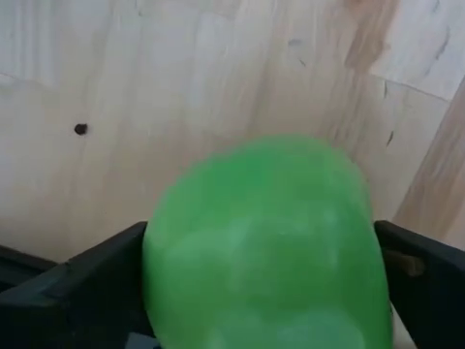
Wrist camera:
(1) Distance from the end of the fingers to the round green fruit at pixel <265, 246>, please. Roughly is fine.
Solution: 4 cm
